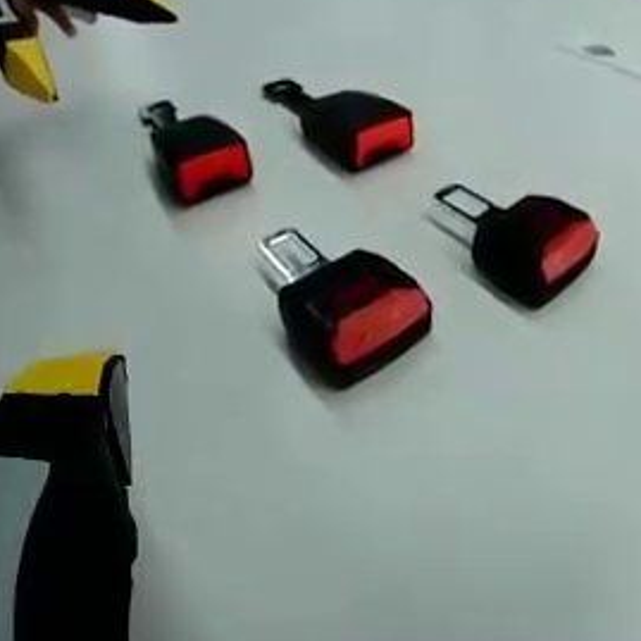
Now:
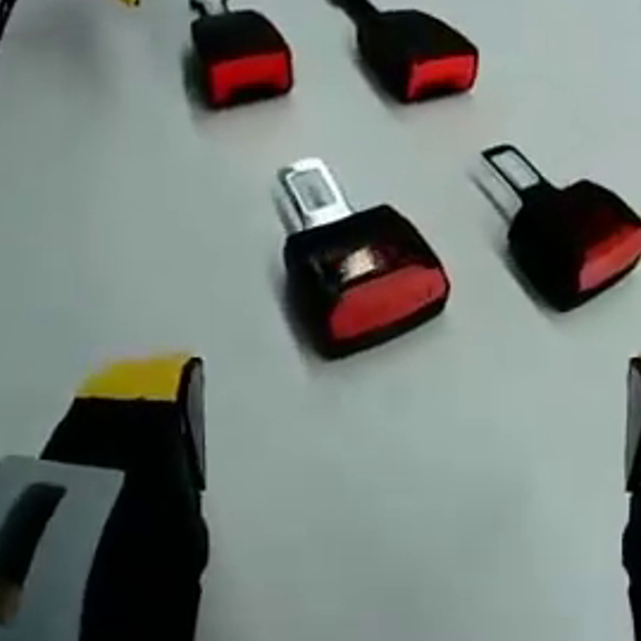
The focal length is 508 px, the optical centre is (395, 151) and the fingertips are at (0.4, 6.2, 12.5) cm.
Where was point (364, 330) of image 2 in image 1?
[365, 352]
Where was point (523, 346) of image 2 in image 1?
[506, 344]
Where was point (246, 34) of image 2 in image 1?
[202, 136]
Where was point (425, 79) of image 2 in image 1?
[370, 146]
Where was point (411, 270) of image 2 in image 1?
[395, 294]
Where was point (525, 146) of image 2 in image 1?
[470, 183]
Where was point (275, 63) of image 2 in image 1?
[234, 154]
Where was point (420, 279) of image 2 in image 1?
[405, 301]
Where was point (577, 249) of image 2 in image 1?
[536, 251]
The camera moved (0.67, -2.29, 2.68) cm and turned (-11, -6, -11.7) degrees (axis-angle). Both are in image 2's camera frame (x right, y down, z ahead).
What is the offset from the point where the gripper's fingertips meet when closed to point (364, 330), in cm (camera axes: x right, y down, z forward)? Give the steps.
In image 1: (365, 352)
Lens distortion: small
Corrected for the turn = (365, 352) rotated by (11, 6, 11.7) degrees = (390, 242)
Parallax in y = 242 - 330 = -88 px
Pixels from centre = 242 - 151 = 91 px
Depth = (focal length · move down - pixels from centre · move ahead) / parallax = (508 · (-2.29) - 91 · 2.68) / (-88) = (-1163.32 - 243.88) / (-88) = -1407.2 / (-88) = 16.0 cm
Right of the camera ≈ -1.0 cm
Down from the camera ≈ 5.9 cm
Offset = (right, down, depth) - fingertips = (-1.0, 5.9, 16.0) - (0.4, 6.2, 12.5) = (-1.4, -0.3, 3.5) cm
Is that point where the fingertips would close? no
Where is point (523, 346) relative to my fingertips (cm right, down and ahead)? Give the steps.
In image 1: (506, 344)
Lens distortion: significant, but it mostly cancels in the depth
Corrected for the turn = (506, 344) rotated by (11, 6, 11.7) degrees = (524, 265)
Parallax in y = 265 - 346 = -81 px
Pixels from centre = 265 - 151 = 114 px
Depth = (focal length · move down - pixels from centre · move ahead) / parallax = (508 · (-2.29) - 114 · 2.68) / (-81) = (-1163.32 - 305.52) / (-81) = -1468.84 / (-81) = 18.1 cm
Right of the camera ≈ 4.9 cm
Down from the camera ≈ 7.5 cm
Offset = (right, down, depth) - fingertips = (4.9, 7.5, 18.1) - (0.4, 6.2, 12.5) = (4.5, 1.3, 5.6) cm
Is that point where the fingertips would close? no
